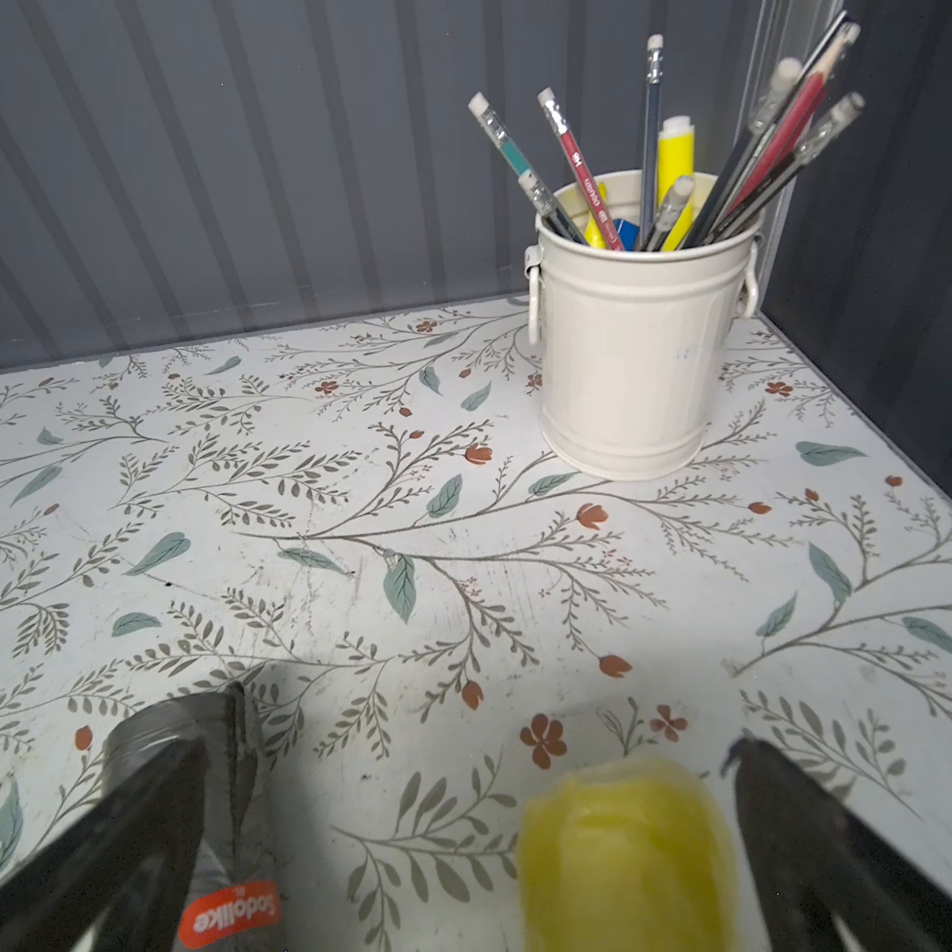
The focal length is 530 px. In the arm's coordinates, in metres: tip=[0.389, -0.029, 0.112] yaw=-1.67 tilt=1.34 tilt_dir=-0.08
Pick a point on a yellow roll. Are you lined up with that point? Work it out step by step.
Yellow roll: at (627, 857)
Going straight down, the gripper lands at: (501, 927)
Error right in the image ≈ 0.034 m
Error up in the image ≈ 0.003 m
Image right, in the arm's axes = (cos(yaw), sin(yaw)) = (cos(-1.67), sin(-1.67)) = (-0.099, -0.995)
Image up, in the arm's axes = (-sin(yaw), cos(yaw)) = (0.995, -0.099)
Move = error right × image right + error up × image up = 0.034 × (-0.099, -0.995) + 0.003 × (0.995, -0.099) = (0.000, -0.034) m
Goal = tip + move = (0.389, -0.029) + (0.000, -0.034) = (0.389, -0.063) m
Length of the move = √(0.000² + (-0.034)²) = 0.034 m
Lined up (within 0.02 m)? 0.034 ≥ 0.02, so no
